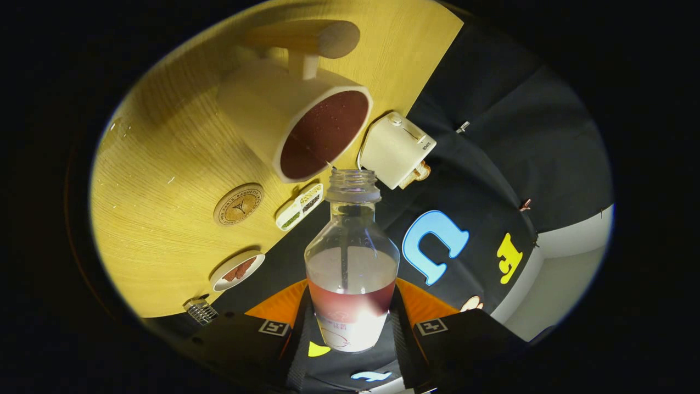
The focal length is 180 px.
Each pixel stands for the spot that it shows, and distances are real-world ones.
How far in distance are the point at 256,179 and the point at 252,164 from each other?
0.037 meters

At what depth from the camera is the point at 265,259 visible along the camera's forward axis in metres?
0.579

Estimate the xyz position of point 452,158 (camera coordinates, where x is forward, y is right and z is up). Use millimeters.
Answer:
(876, 570, 255)

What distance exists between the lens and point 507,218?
809 mm

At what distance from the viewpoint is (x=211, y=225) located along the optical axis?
192mm

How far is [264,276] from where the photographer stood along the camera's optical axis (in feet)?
1.835

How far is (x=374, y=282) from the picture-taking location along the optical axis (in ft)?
0.282

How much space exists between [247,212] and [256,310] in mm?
213

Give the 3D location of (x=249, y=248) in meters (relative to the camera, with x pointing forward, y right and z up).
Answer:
(0.345, -0.227, -0.130)

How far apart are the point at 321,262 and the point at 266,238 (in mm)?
364

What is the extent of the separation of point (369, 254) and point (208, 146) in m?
0.167

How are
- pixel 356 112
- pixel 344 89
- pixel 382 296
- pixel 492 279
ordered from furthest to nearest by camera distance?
pixel 492 279, pixel 356 112, pixel 382 296, pixel 344 89

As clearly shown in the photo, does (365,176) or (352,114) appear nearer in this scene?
(365,176)

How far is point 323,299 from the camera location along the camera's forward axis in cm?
9.0

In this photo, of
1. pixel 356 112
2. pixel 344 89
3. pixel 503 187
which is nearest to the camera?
pixel 344 89

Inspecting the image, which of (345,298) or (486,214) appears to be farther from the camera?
(486,214)

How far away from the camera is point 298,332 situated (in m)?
0.059

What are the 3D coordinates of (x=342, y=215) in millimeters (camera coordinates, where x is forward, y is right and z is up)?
(97, -4, -11)

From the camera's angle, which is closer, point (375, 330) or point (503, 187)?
point (375, 330)

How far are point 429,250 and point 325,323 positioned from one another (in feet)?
2.278

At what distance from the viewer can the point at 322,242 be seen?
0.098 metres

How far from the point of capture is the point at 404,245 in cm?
66.7

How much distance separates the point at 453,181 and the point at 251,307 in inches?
45.27
